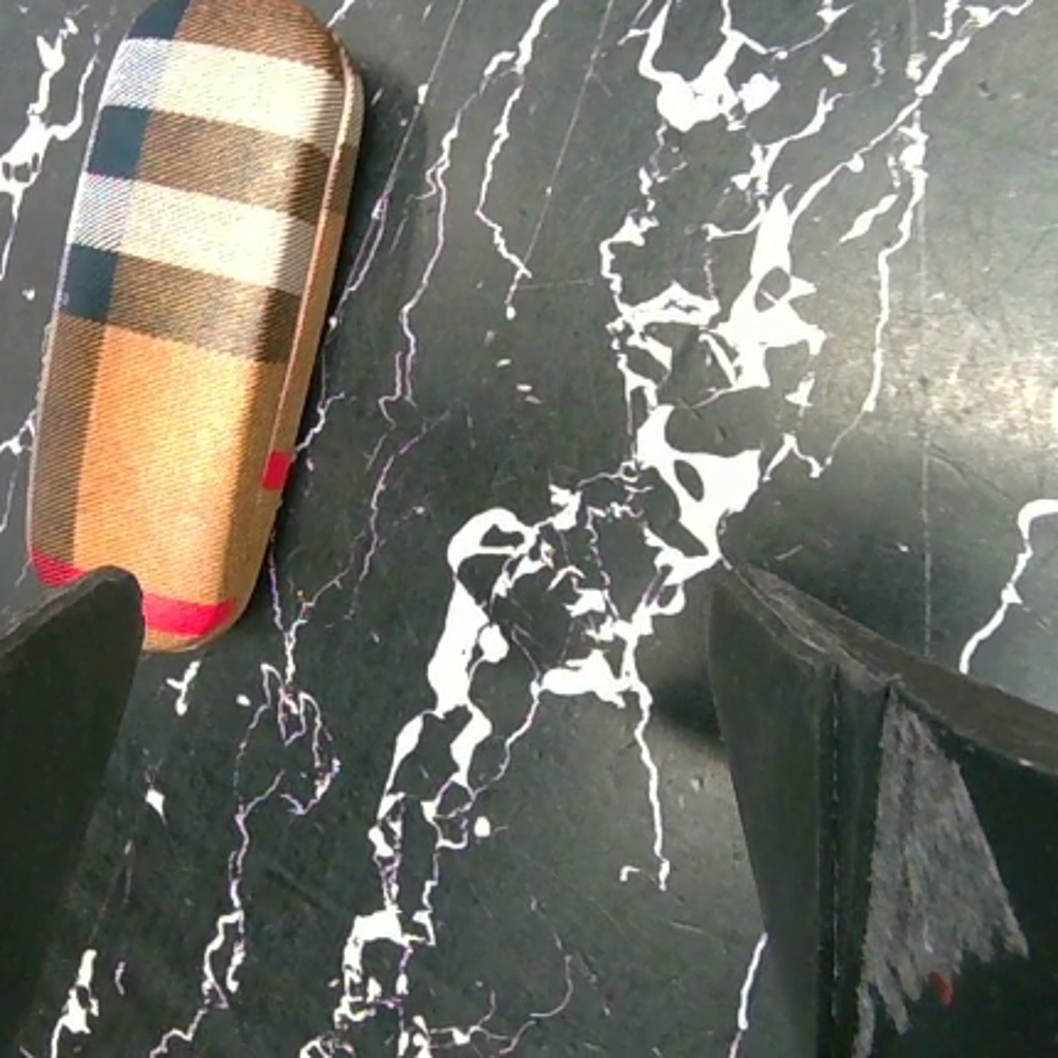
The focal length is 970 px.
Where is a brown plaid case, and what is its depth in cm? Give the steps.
Pixel: (207, 220)
Endpoints: (61, 287), (318, 342)
Apparent size = sqrt((318 - 61)^2 + (342 - 287)^2) = 263 px
Real size ≈ 6.2 cm
Distance = focal length * real size / apparent size = 970 * 6.2 / 263 = 22.9 cm
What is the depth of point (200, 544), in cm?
22.3
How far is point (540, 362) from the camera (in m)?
0.221
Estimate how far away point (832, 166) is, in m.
0.195
